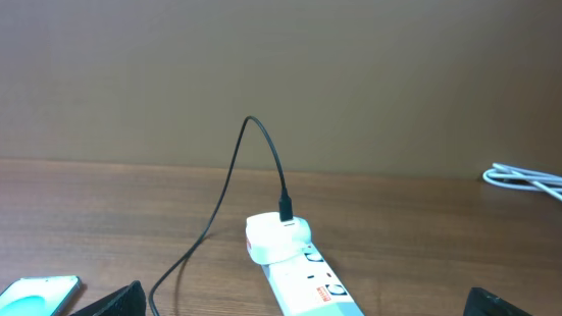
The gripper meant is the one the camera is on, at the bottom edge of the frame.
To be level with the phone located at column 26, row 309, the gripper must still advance 15.7 cm.
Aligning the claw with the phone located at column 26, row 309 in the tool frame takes 26.3 cm to the left and 16.7 cm down.
